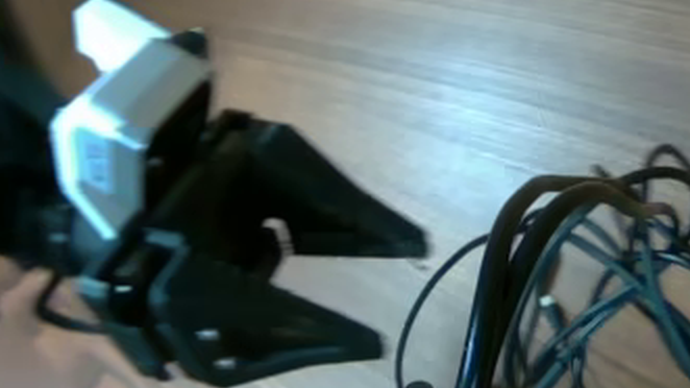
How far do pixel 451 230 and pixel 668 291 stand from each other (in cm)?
17.0

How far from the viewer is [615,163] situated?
0.436m

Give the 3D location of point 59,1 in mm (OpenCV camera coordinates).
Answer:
(-346, -240, 896)

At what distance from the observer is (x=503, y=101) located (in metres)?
0.502

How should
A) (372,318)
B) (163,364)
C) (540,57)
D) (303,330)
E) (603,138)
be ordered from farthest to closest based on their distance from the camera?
(372,318), (540,57), (603,138), (163,364), (303,330)

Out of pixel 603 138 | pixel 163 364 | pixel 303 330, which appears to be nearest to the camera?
pixel 303 330

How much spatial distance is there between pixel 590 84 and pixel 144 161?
13.19 inches

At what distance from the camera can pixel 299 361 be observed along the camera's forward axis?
0.864 ft

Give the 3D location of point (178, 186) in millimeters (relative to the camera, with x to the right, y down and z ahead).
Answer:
(-61, -3, 270)

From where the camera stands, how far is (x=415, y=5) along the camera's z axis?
580 millimetres

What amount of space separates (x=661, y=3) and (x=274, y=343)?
0.357m

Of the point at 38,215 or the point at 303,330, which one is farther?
the point at 38,215

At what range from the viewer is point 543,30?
494 millimetres

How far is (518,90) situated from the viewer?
19.52 inches

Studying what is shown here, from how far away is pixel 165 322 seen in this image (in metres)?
0.256

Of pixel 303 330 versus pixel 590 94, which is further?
pixel 590 94

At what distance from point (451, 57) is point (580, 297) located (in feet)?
0.752

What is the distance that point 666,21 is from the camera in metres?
0.434

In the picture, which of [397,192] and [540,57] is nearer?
[540,57]

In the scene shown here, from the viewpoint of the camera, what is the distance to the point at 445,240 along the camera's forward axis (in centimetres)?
50.7

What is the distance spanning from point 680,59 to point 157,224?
34.9 cm

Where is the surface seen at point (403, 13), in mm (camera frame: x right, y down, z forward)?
(52, -158, 586)

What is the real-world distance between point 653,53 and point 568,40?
0.218 feet
